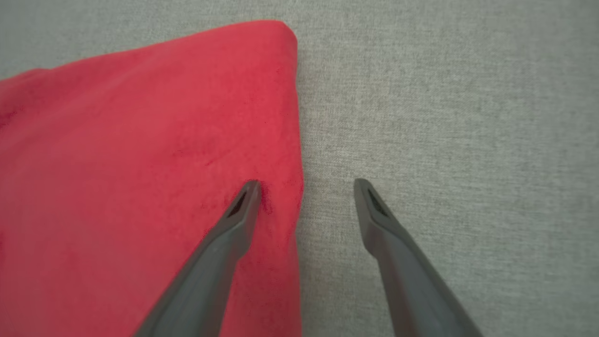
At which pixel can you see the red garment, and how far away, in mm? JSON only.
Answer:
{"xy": [136, 164], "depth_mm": 112}

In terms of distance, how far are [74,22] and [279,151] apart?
7.86 inches

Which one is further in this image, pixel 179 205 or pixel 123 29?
pixel 123 29

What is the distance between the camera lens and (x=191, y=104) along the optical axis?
0.371 ft

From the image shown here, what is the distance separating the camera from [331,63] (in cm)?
13.2

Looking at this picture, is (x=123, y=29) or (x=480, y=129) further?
(x=123, y=29)

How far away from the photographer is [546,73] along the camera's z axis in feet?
0.391

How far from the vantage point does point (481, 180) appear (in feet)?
0.370

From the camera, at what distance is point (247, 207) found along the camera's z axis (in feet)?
0.290

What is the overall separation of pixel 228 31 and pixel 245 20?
40 millimetres

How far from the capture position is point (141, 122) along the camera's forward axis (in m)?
0.114

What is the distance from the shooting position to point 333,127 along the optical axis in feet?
0.410

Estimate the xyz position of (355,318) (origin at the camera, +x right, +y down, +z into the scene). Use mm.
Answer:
(27, 71, 111)

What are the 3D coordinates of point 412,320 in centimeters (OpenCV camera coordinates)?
(2.7, 3.6, 5.5)

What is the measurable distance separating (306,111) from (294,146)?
28 mm

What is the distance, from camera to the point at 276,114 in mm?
111

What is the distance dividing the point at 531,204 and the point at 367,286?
87 mm
